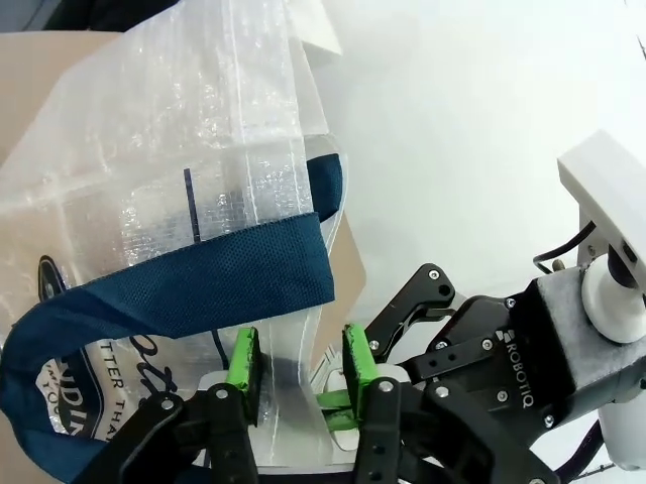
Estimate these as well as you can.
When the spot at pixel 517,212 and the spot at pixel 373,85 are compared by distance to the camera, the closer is the spot at pixel 517,212.
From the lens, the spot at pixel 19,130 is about 25.2 cm away.
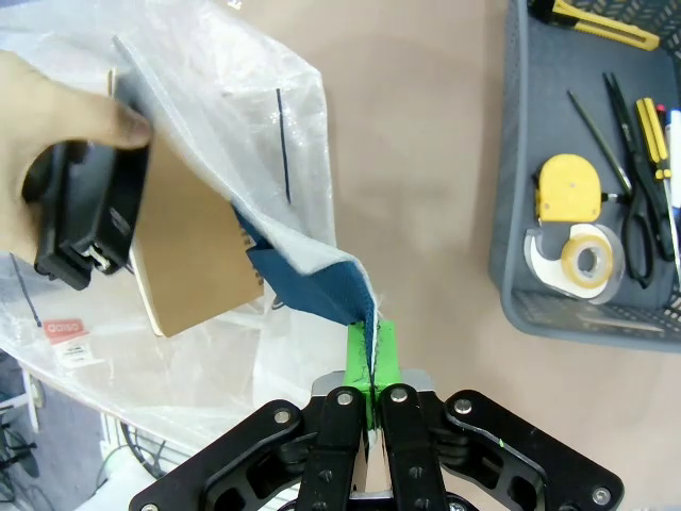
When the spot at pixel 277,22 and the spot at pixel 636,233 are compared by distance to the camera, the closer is the spot at pixel 636,233.
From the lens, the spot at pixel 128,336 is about 42.3 cm away.
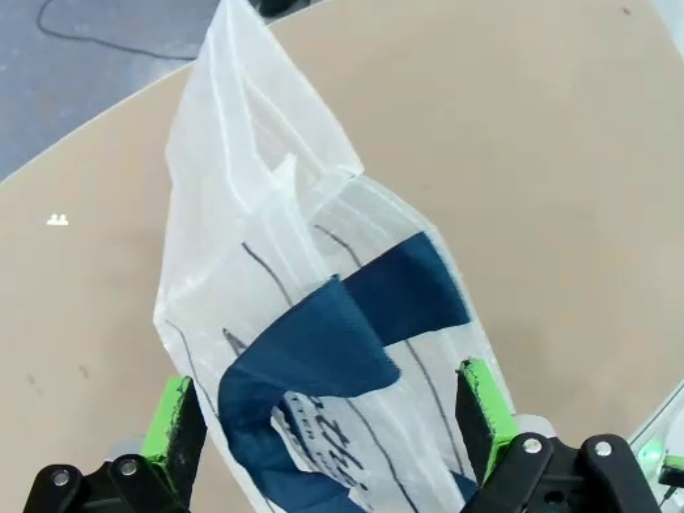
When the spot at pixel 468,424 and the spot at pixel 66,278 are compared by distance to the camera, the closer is the spot at pixel 468,424.
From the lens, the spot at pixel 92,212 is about 37.0 cm away.
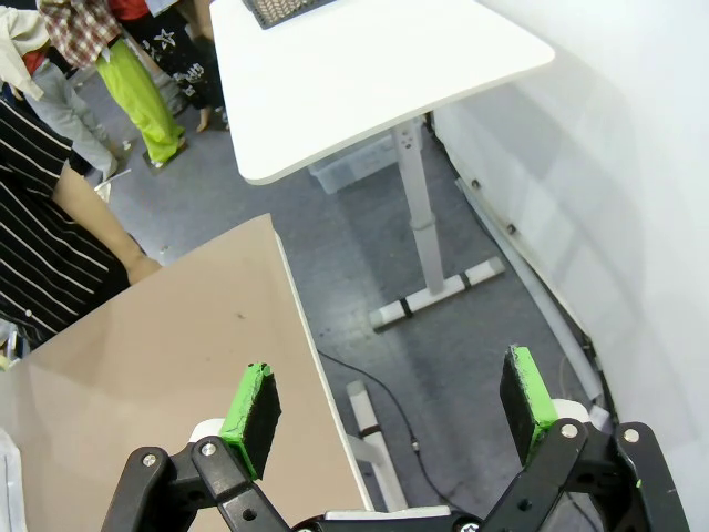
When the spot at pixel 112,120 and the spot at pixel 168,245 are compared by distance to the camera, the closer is the spot at pixel 168,245.
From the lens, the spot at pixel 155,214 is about 212.5 cm away.
